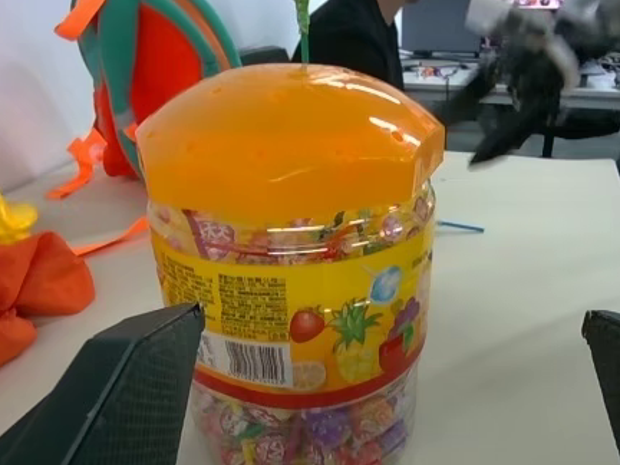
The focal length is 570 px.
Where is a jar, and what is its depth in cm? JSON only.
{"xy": [293, 200], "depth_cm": 20.6}
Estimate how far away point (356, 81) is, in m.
0.240
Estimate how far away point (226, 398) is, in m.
0.260
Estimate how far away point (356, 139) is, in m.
0.210
